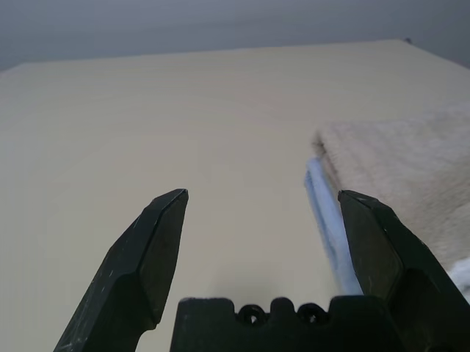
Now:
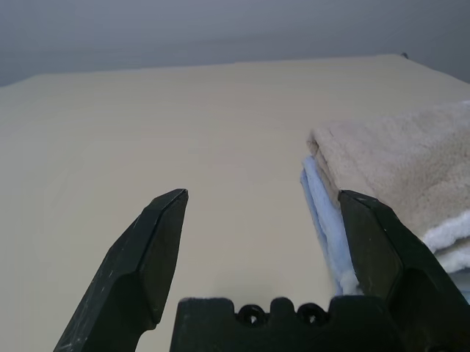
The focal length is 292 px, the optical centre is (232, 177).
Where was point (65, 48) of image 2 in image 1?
[59, 32]
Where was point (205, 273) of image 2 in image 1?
[214, 285]
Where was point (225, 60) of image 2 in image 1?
[226, 44]
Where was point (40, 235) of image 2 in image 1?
[38, 242]
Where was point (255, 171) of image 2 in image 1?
[262, 168]
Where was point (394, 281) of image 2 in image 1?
on the gripper
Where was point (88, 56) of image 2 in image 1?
[83, 41]
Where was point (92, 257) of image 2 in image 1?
[94, 267]
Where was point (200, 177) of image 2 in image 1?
[204, 174]
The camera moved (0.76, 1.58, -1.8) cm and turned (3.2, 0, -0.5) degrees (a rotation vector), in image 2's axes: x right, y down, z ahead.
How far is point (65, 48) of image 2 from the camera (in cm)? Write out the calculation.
Same point in image 1: (59, 32)
Lens distortion: small
Corrected for the turn = (59, 32) rotated by (-3.2, 0, 0.5) degrees = (65, 50)
Disparity in y = 50 − 48 = 2 px, too small to triangulate
Estimated depth ≈ 86.6 cm
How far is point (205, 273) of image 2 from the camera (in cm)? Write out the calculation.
Same point in image 1: (214, 285)
Lens distortion: small
Corrected for the turn = (214, 285) rotated by (-3.2, 0, 0.5) degrees = (213, 304)
Disparity in y = 304 − 273 = 31 px
Pixels from centre = 304 − 177 = 127 px
Depth = (focal length × move down − pixels from centre × move ahead) ÷ disparity = (292 × 1.58 − 127 × (-1.8)) ÷ 31 = (461.36 − (-228.6)) ÷ 31 = 689.96 ÷ 31 = 22.3 cm
